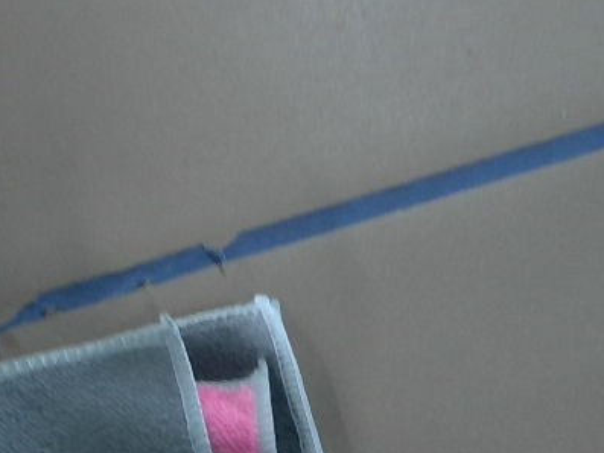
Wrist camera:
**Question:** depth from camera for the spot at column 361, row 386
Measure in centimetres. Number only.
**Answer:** 25.5

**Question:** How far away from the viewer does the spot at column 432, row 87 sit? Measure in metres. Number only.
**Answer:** 0.284

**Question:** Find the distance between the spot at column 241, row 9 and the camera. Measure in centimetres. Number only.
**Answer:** 29.5

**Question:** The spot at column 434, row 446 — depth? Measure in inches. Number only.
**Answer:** 9.8

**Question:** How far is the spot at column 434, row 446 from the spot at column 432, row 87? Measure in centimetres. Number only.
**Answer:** 13.8

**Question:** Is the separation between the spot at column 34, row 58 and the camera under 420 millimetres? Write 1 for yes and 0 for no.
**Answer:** 1

